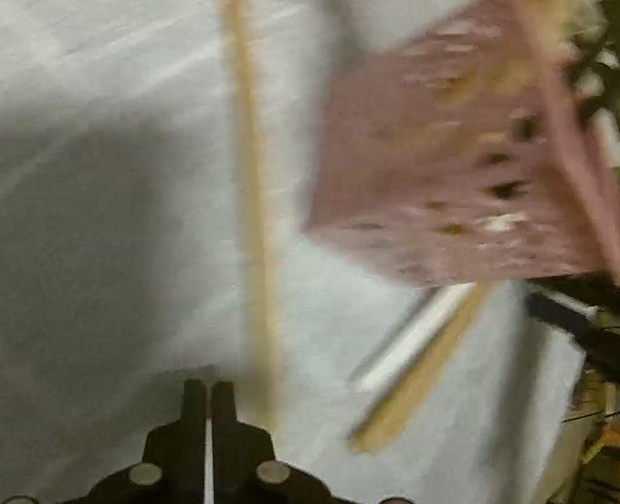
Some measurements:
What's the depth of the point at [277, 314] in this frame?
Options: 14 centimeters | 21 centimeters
14 centimeters
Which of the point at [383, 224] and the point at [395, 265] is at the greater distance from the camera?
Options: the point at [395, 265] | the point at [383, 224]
the point at [395, 265]
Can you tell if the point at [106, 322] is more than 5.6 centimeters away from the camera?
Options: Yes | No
Yes
